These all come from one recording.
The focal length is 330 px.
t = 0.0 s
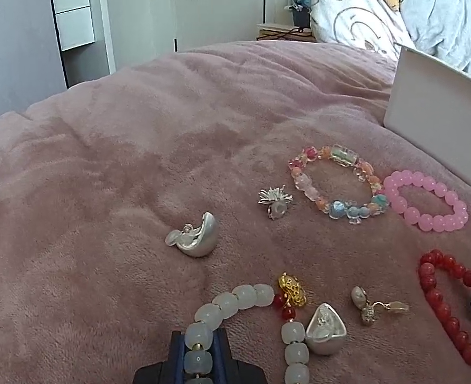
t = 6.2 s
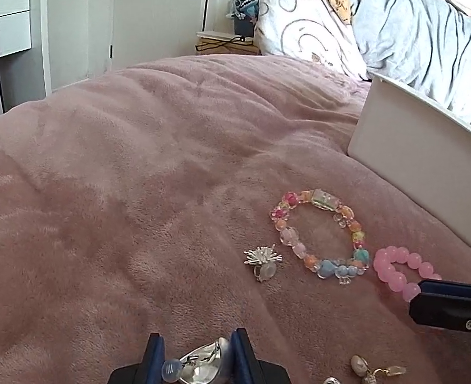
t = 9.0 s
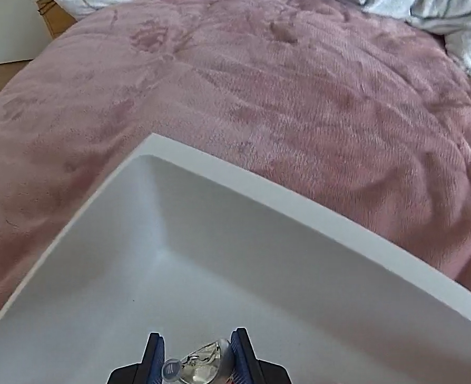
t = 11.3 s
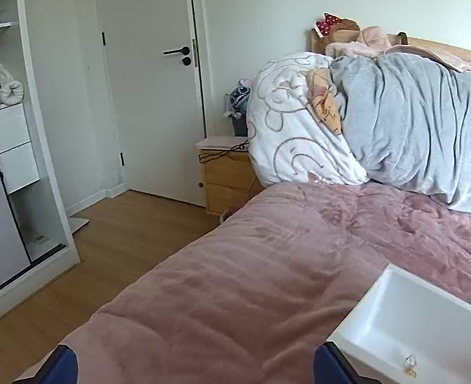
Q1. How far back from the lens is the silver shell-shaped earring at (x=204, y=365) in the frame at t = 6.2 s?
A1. It's 102 mm away.

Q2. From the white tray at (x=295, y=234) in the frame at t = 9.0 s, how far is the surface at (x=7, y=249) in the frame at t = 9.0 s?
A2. I'd say 218 mm.

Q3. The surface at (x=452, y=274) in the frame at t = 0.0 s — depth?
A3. Maybe 165 mm.

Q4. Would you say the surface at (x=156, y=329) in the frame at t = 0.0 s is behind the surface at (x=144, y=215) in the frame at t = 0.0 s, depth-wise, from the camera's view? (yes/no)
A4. no

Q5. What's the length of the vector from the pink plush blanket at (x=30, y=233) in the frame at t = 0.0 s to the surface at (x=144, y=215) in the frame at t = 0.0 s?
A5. I get 67 mm.

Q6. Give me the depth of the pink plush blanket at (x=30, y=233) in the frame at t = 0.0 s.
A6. 152 mm or so.

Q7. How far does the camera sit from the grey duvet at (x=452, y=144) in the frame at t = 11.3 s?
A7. 745 mm from the camera.

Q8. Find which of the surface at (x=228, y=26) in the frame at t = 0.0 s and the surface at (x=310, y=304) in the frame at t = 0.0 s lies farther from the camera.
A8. The surface at (x=228, y=26) in the frame at t = 0.0 s, by depth.

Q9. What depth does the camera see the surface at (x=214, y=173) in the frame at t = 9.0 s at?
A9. Somewhere near 155 mm.

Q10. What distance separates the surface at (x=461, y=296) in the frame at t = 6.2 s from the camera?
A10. It's roughly 153 mm from the lens.

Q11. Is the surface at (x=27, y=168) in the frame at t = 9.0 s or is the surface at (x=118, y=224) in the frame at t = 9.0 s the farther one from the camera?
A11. The surface at (x=27, y=168) in the frame at t = 9.0 s lies farther out.

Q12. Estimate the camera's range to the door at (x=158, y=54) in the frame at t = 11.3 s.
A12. 1870 mm from the camera.

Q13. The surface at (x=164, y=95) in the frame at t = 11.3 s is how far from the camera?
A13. Around 1970 mm.

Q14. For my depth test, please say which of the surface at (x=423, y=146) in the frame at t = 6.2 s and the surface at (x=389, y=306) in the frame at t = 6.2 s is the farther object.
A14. The surface at (x=423, y=146) in the frame at t = 6.2 s is farther.

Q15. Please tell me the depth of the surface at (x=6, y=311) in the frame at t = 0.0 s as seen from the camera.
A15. Estimated at 113 mm.

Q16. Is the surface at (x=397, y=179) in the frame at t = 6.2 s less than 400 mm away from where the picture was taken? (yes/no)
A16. yes

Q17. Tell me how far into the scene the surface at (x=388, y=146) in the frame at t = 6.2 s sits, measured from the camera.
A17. Maybe 313 mm.

